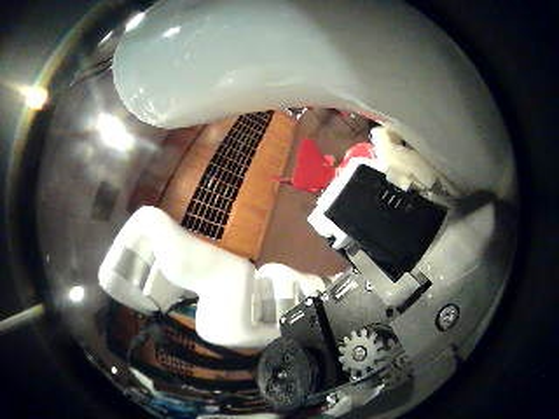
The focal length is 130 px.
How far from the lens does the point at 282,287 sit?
0.773 feet

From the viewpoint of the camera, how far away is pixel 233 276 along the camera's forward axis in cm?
17.9

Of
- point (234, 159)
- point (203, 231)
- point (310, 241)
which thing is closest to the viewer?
point (310, 241)

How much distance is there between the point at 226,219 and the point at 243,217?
1.287 feet

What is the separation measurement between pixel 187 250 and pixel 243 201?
2899 millimetres

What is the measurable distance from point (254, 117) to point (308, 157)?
3555 millimetres

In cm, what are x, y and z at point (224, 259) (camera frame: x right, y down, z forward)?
(-8.6, 8.5, 19.3)

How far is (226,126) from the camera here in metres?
2.932

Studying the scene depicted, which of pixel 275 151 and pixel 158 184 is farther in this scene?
pixel 275 151

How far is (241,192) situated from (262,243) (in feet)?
4.160

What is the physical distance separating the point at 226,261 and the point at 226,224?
2732 millimetres

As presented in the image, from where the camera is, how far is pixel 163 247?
141 millimetres

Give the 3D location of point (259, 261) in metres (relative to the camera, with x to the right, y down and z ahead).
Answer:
(-0.418, 1.209, 2.770)

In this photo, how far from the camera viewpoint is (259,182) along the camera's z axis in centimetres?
323.6

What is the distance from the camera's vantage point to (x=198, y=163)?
253.6cm

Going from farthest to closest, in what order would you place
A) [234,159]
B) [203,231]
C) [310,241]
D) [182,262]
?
[234,159]
[203,231]
[310,241]
[182,262]

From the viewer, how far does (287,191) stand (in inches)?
118.78

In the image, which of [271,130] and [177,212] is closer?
[177,212]

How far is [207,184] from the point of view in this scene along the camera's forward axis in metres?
2.662

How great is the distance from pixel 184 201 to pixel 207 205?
47.5 centimetres

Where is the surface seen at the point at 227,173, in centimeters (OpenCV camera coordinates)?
(-118.0, -76.0, 293.9)

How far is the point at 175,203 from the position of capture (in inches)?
86.98
